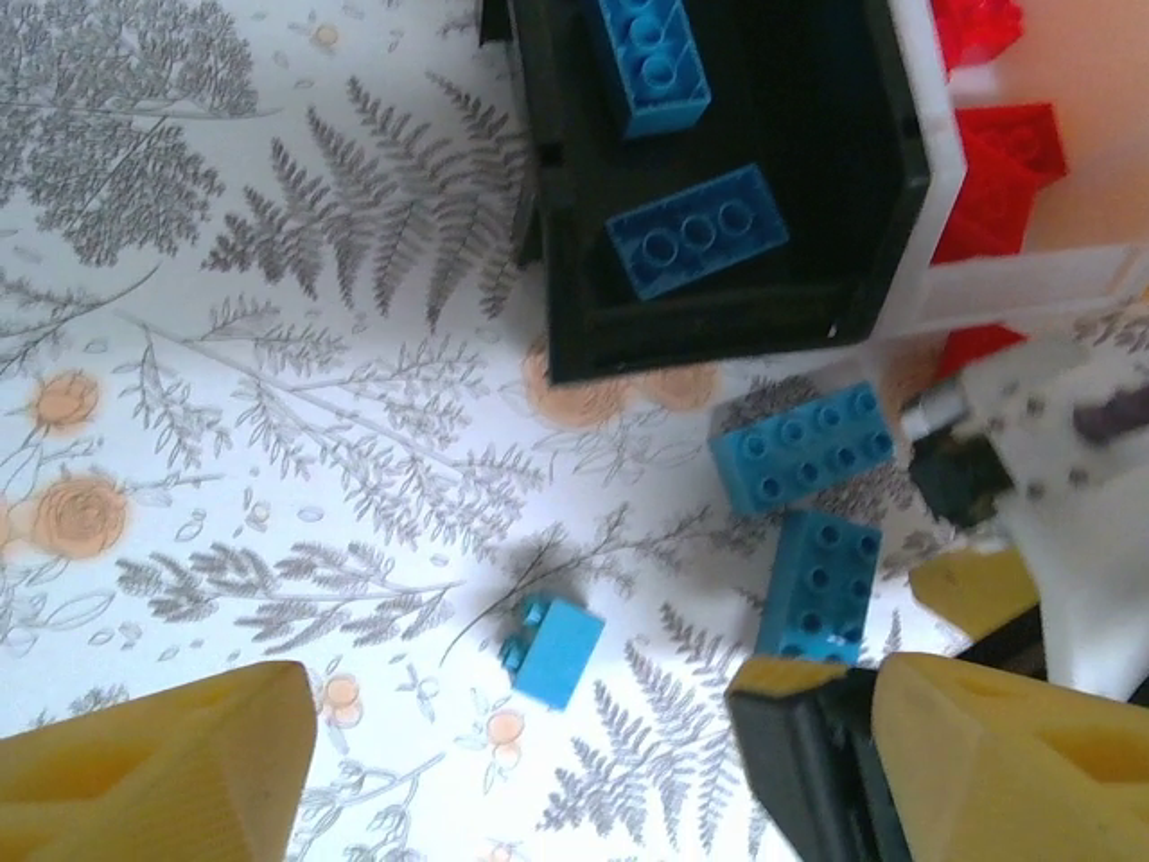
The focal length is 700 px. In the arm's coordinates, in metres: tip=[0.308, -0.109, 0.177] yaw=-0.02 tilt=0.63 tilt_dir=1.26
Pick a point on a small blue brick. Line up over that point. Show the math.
Small blue brick: pixel (544, 656)
Spot straight below the gripper: (500, 595)
Offset right in the image ≈ 0.011 m
Offset up in the image ≈ -0.017 m
Image right, in the arm's axes = (cos(yaw), sin(yaw)) = (cos(-0.02), sin(-0.02)) = (1.000, -0.020)
Image up, in the arm's axes = (-sin(yaw), cos(yaw)) = (0.020, 1.000)
Move = offset right × image right + offset up × image up = 0.011 × (1.000, -0.020) + (-0.017) × (0.020, 1.000) = (0.011, -0.017) m
Goal = tip + move = (0.308, -0.109) + (0.011, -0.017) = (0.319, -0.126) m
Length of the move = √(0.011² + (-0.017)²) = 0.02025 m
Lined up to begin with (within 0.02 m)? 0.02025 ≥ 0.02, so no
